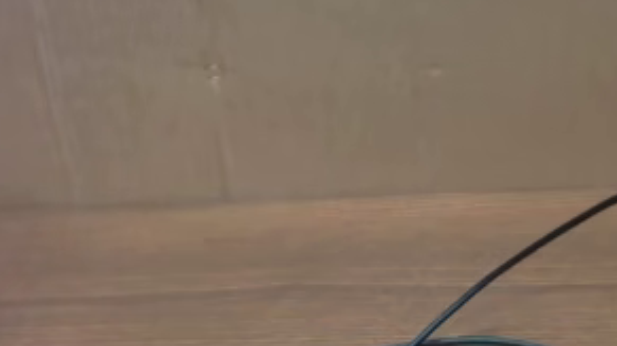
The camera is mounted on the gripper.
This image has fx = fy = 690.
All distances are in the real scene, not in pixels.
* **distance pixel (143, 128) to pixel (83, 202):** 9.8 cm
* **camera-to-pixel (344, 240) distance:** 55.7 cm
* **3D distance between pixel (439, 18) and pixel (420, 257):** 20.3 cm
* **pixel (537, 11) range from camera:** 55.6 cm
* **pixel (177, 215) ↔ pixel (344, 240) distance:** 16.6 cm
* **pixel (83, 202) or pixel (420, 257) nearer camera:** pixel (420, 257)
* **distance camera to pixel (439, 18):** 57.2 cm
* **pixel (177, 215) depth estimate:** 64.0 cm
